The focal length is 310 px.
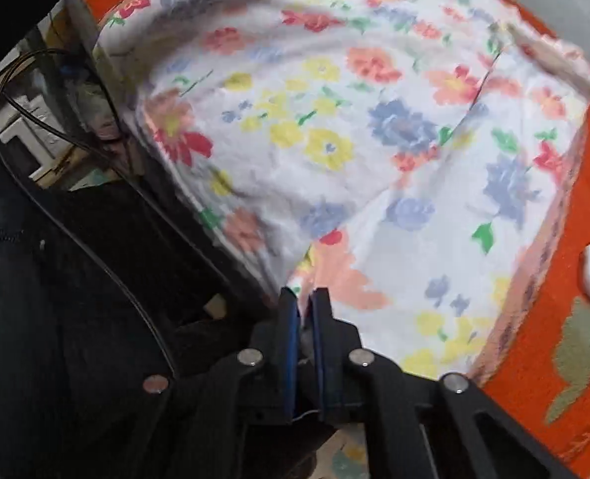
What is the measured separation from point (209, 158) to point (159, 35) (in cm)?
16.2

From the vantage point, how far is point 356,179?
166 millimetres

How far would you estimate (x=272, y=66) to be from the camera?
199 millimetres

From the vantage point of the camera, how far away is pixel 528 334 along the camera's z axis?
0.137m

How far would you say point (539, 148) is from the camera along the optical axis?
0.175 m

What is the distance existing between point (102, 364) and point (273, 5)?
32.4cm

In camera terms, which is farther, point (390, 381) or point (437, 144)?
point (437, 144)

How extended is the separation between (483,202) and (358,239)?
8.2cm

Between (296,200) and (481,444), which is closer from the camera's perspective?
(481,444)

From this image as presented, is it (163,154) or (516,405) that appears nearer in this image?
(516,405)

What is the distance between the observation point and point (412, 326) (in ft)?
0.428

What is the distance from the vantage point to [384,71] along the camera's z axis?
0.201 meters

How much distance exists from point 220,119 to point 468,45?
26.4 cm

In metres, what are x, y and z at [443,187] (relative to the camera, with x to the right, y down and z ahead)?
(0.085, -0.029, 0.158)

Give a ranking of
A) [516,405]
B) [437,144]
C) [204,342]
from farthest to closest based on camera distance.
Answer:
1. [204,342]
2. [437,144]
3. [516,405]

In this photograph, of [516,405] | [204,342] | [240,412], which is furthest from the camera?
[204,342]

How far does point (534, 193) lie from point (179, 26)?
0.323 m

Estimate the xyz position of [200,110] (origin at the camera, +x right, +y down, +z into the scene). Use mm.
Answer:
(-63, -85, 184)

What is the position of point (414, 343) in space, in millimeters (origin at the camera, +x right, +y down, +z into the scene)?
(55, 49, 127)

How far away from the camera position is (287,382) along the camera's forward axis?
0.072 m

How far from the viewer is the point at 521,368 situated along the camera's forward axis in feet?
0.430

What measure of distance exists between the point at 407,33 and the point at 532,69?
0.169 metres

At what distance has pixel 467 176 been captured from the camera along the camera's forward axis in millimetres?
160
